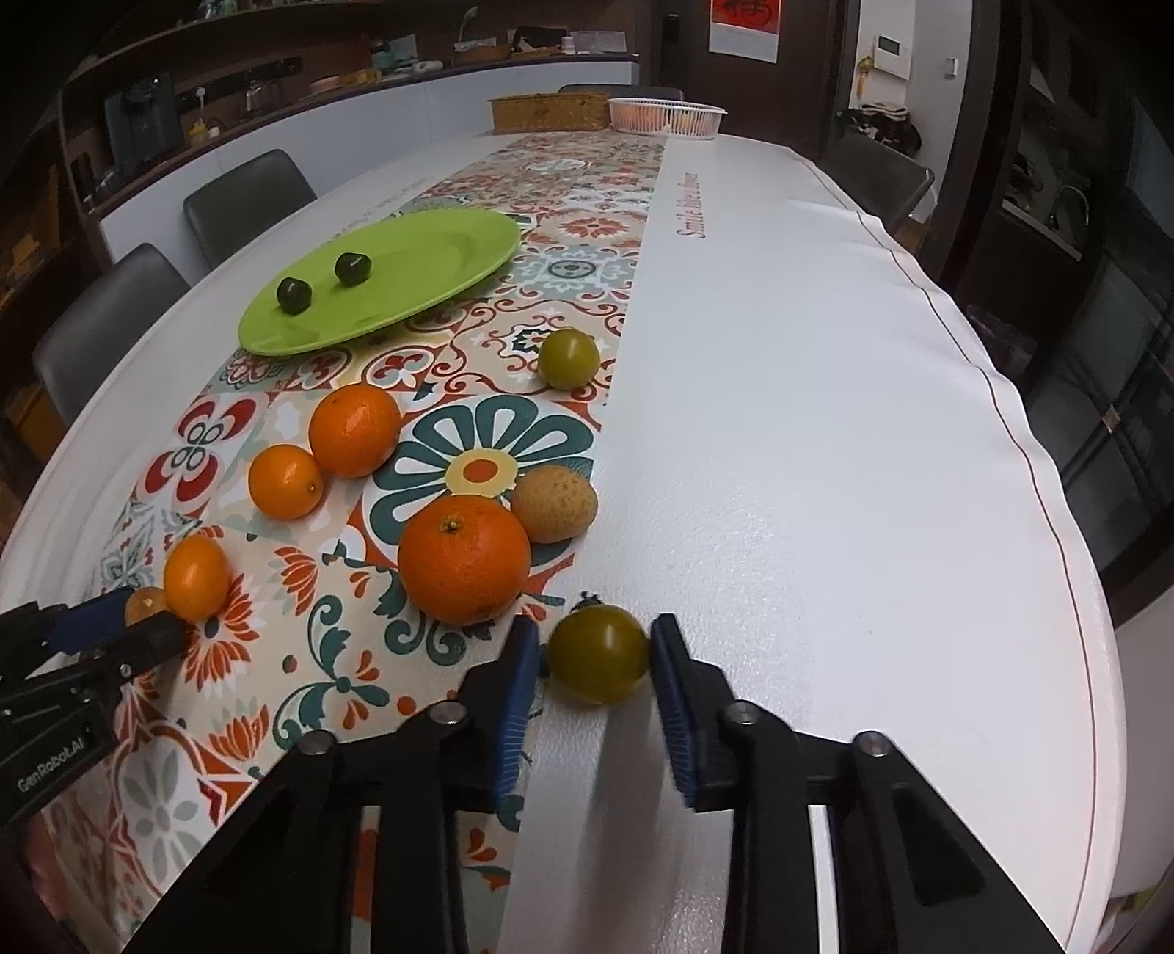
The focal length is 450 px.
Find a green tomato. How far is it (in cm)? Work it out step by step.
Location: (596, 650)
Edge pixels: (559, 622), (639, 682)
Apparent size = √((639 - 559)² + (682 - 622)²) = 100 px
True size ≈ 2.6 cm
Distance = focal length × true size / apparent size = 450 × 2.6 / 100 = 11.7 cm
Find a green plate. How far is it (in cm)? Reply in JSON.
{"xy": [425, 256], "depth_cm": 29.1}
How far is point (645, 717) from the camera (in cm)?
12.2
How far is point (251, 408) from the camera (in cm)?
20.6
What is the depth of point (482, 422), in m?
0.190
